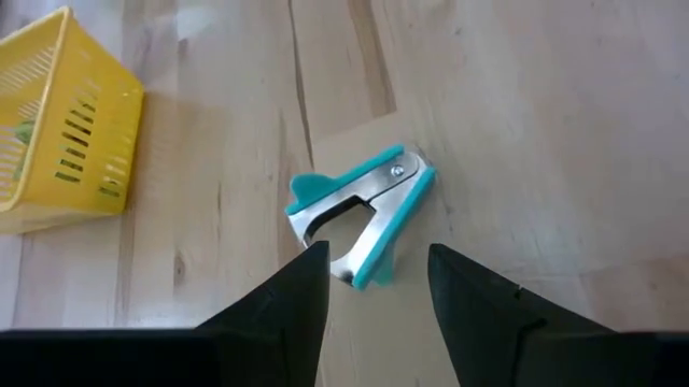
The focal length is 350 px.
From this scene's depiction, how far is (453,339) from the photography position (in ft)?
0.282

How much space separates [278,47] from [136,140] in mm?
117

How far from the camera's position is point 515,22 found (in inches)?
5.74

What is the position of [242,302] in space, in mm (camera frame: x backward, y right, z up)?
(-68, -20, -21)

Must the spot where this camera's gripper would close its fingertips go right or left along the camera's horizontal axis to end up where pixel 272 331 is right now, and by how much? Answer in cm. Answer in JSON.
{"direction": "left", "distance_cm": 2.2}

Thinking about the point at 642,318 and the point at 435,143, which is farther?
the point at 435,143

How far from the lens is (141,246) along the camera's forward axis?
200mm

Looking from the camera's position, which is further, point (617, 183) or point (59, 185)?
point (59, 185)

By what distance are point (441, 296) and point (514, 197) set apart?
0.185ft

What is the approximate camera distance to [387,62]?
0.547 ft

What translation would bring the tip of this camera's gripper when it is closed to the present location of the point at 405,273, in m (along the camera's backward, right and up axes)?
(-0.027, 0.013, -0.011)

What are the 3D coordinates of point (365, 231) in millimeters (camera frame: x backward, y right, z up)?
(-130, 7, -13)

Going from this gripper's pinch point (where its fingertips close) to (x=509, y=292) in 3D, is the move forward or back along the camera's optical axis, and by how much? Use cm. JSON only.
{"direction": "back", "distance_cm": 3.8}

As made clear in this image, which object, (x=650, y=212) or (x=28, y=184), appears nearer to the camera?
(x=650, y=212)

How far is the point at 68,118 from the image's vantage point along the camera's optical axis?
0.183m

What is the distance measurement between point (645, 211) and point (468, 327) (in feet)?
0.261

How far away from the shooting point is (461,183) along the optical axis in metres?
0.137

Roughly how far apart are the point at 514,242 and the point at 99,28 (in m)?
0.377

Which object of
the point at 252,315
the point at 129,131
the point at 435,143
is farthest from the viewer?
the point at 129,131

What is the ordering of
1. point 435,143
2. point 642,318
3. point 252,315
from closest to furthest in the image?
point 252,315 < point 642,318 < point 435,143

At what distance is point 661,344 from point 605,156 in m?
0.105

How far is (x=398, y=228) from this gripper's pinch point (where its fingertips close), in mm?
22

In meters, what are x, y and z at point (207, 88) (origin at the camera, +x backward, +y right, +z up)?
(-0.217, -0.088, 0.068)

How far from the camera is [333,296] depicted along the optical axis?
148 millimetres

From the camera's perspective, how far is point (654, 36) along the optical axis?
0.404ft

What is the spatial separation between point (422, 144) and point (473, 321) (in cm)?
8.8

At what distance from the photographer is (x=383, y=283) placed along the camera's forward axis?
0.139 metres
